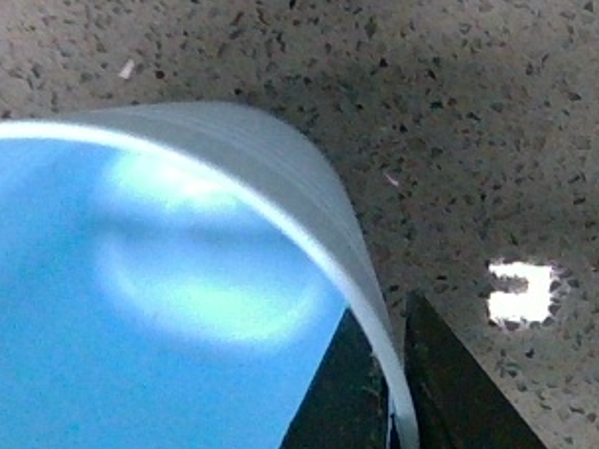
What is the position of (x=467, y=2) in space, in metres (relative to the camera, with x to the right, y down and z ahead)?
(0.034, -0.044, 0.152)

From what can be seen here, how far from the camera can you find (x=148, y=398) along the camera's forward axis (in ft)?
0.507

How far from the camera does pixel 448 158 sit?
15.9 centimetres

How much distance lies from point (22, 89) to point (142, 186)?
0.034 metres

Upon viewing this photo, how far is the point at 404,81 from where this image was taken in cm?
15.6

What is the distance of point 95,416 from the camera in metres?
0.145

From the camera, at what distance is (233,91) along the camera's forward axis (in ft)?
0.525

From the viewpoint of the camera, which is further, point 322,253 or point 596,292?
point 596,292

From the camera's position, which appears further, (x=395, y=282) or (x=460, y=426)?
(x=395, y=282)

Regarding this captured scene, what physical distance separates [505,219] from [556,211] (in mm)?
10

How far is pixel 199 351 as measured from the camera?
0.549ft

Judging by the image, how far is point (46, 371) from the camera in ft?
0.473

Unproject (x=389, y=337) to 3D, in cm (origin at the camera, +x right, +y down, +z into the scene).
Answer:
(0.9, 1.1, 7.9)

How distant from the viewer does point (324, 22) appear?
155 mm

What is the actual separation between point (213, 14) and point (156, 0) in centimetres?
1.2

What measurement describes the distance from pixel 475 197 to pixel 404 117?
2.2 centimetres

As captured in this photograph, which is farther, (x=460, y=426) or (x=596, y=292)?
(x=596, y=292)

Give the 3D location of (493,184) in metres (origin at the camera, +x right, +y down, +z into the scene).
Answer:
(0.039, -0.008, 0.159)

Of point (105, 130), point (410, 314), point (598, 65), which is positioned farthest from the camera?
point (598, 65)

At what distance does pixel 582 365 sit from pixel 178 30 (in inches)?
4.25

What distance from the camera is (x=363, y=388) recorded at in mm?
82

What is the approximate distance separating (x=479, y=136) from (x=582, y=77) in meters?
0.023

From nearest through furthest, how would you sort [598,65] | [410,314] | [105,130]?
1. [105,130]
2. [410,314]
3. [598,65]
